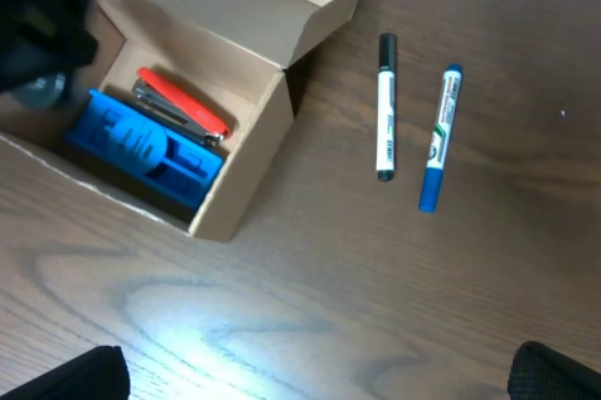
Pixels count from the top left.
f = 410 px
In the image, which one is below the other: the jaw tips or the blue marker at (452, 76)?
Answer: the jaw tips
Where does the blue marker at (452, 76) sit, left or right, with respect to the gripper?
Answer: right
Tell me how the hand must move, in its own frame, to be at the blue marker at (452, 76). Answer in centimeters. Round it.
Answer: right: 12 cm / up: 4 cm / forward: 32 cm
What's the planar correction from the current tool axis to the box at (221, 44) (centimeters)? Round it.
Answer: left: 7 cm / up: 7 cm
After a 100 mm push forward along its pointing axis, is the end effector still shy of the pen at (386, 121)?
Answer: yes
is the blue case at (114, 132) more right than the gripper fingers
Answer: no
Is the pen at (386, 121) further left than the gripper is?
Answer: no
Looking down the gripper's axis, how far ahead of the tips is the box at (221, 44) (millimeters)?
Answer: about 255 mm
